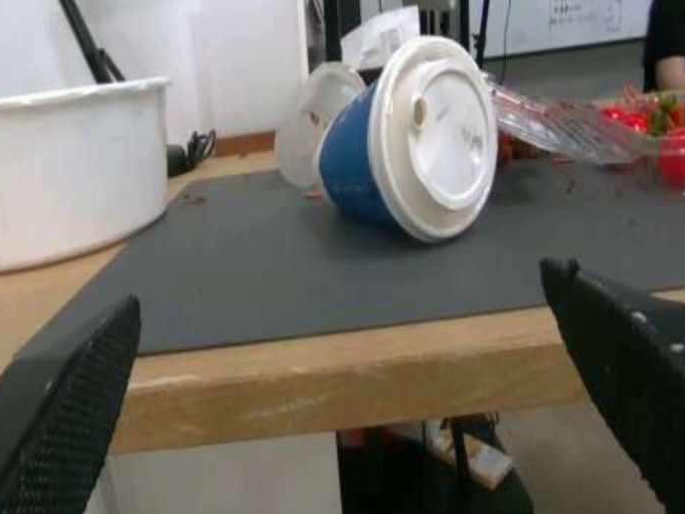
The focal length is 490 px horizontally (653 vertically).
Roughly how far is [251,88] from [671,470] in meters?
0.768

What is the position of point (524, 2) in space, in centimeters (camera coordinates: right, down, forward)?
(90.9, -96.1, 251.3)

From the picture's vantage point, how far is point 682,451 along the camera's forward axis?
3.14 inches

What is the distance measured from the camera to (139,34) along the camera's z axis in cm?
79.4

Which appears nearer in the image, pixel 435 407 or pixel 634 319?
pixel 634 319

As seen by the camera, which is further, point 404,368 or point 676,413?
point 404,368

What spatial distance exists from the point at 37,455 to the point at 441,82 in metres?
0.247

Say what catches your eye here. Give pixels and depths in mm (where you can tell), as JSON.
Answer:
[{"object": "clear plastic cup", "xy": [311, 121]}, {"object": "large white bowl", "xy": [29, 166], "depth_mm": 328}, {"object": "blue-white lidded cup", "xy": [407, 136], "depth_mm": 263}]

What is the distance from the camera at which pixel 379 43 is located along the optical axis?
2.460 feet

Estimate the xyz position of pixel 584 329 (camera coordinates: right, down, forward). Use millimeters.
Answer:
(49, 11, 103)

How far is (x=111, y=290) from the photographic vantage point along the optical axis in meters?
0.298

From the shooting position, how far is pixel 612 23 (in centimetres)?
255.0

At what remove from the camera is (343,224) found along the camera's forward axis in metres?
0.357

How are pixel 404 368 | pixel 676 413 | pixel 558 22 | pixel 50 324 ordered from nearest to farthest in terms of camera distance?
pixel 676 413 → pixel 404 368 → pixel 50 324 → pixel 558 22

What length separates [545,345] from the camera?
194 mm

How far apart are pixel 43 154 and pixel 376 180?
243mm

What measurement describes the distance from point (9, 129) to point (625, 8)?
2893 millimetres

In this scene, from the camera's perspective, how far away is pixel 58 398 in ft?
0.267
